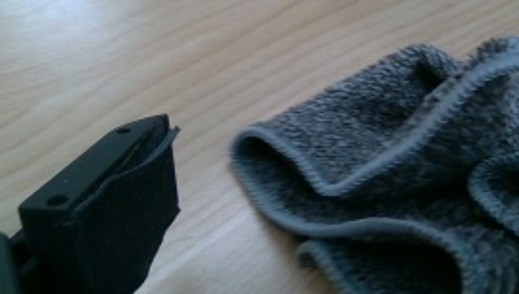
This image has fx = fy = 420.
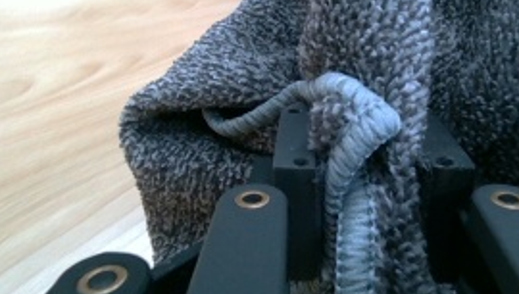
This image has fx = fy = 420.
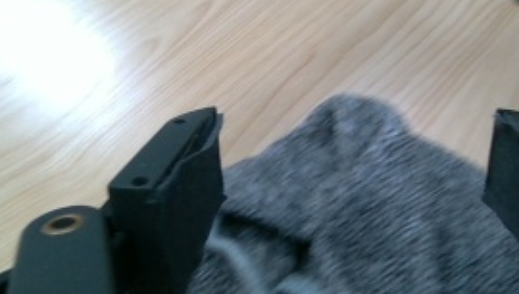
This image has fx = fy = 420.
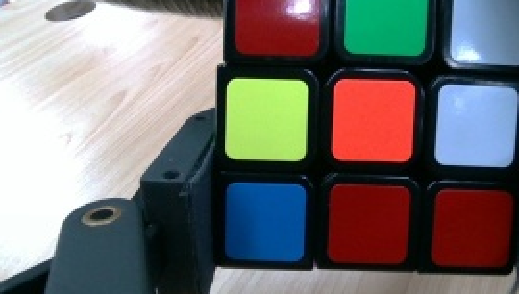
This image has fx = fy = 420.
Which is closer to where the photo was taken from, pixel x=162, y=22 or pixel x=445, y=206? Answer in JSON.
{"estimate": "pixel x=445, y=206"}
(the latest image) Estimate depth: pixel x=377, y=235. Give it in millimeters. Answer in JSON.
{"estimate_mm": 83}
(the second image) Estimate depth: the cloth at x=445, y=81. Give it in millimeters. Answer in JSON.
{"estimate_mm": 97}
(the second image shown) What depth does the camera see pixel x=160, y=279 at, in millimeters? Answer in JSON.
{"estimate_mm": 72}
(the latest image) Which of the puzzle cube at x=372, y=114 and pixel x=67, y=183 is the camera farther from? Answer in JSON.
{"estimate": "pixel x=67, y=183"}
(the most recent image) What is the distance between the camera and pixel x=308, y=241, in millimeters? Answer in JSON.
{"estimate_mm": 85}
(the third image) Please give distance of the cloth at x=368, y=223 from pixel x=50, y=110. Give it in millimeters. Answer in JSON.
{"estimate_mm": 189}
